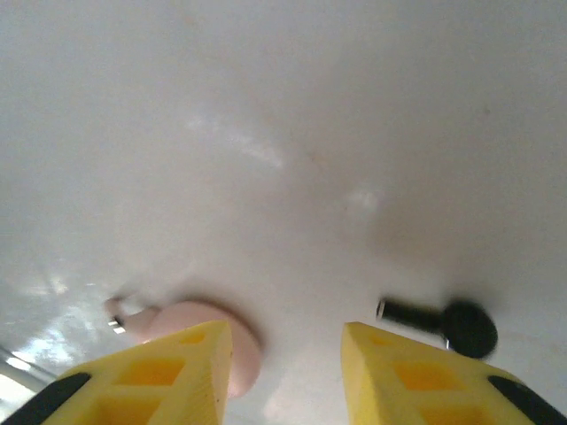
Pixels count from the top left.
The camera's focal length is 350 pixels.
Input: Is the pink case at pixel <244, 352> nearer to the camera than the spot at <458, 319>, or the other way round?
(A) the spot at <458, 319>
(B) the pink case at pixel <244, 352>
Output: (A)
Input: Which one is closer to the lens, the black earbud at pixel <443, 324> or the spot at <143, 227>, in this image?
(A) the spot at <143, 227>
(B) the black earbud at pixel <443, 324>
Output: (B)
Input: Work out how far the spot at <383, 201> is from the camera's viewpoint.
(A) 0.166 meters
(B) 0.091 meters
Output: (B)
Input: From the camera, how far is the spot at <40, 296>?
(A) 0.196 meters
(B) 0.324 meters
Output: (A)
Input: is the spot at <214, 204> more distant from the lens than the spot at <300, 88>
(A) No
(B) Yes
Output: (B)
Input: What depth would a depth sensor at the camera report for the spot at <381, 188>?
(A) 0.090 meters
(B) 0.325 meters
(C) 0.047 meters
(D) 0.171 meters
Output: (A)
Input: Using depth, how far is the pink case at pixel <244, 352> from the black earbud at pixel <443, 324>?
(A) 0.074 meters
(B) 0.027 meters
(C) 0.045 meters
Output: (A)
